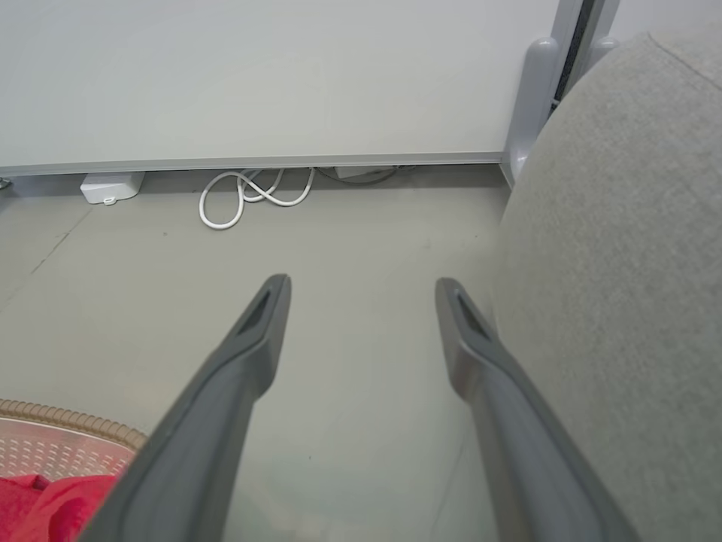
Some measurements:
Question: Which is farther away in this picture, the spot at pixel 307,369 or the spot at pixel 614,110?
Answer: spot at pixel 307,369

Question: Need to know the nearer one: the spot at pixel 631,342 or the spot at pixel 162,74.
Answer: spot at pixel 631,342

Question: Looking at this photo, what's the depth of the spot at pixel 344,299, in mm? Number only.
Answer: 492

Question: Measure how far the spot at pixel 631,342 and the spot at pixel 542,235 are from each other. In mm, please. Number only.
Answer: 98

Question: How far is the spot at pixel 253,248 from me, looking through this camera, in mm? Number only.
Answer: 565

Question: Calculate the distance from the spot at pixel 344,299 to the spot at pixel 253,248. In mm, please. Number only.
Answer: 175

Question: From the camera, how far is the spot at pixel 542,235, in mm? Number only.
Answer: 224

